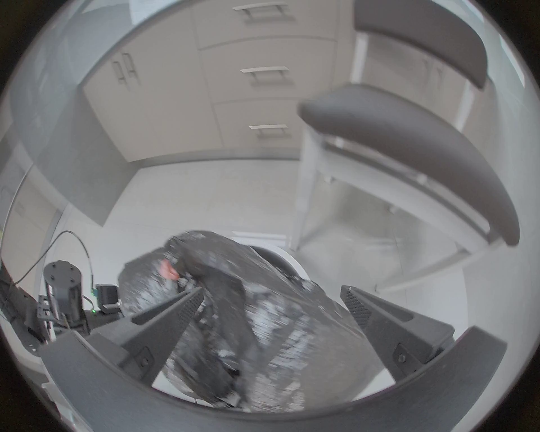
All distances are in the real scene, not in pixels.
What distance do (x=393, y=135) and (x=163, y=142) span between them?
3.052 ft

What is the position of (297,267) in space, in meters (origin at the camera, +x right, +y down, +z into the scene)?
(0.045, 0.083, 0.226)

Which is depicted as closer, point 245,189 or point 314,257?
point 314,257

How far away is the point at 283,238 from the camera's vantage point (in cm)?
51.9

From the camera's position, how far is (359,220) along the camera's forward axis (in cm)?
53.4

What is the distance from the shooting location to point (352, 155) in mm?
156

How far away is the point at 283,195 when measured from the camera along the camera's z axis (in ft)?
2.05

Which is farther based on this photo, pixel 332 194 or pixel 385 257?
pixel 332 194

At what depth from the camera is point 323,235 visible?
0.51m

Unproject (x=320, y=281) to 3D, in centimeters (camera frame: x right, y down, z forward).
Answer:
(16.6, 21.0, 43.2)

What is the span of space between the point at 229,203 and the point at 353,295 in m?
0.60

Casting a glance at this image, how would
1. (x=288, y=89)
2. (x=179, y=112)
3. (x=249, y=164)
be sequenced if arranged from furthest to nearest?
(x=249, y=164)
(x=179, y=112)
(x=288, y=89)

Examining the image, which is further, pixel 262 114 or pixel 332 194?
pixel 332 194

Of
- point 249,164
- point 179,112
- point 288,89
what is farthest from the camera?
point 249,164

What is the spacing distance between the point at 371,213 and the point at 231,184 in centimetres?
65.0

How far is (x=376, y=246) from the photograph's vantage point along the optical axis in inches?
18.55

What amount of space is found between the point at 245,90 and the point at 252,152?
1.095 ft

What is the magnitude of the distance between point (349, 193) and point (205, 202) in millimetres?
658

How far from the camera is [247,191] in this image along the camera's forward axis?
2.130 ft

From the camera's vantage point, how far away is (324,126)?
0.413 feet

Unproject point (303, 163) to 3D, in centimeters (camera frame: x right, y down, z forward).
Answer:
(4.9, -7.5, 19.8)

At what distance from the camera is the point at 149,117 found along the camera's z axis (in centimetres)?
49.6

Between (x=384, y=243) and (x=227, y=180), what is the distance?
2.464 feet
